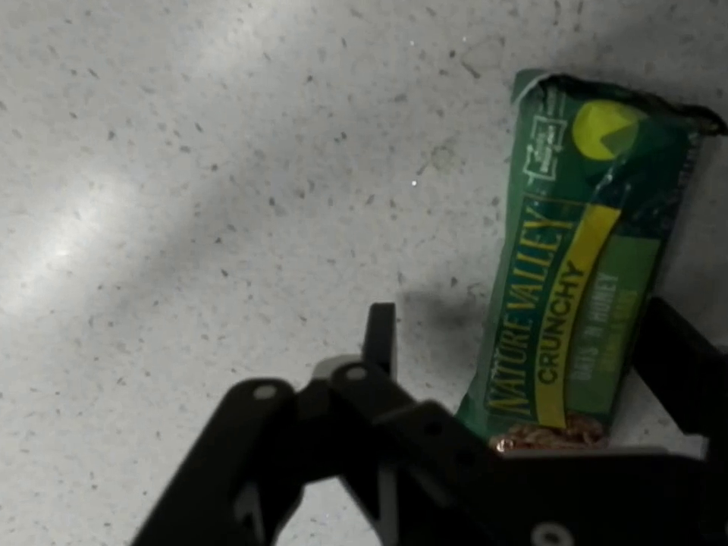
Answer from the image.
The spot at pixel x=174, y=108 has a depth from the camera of seventeen centimetres.
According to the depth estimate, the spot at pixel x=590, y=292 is thirteen centimetres from the camera.
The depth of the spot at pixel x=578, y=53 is fourteen centimetres.
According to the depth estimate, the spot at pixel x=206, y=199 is eighteen centimetres from the camera.
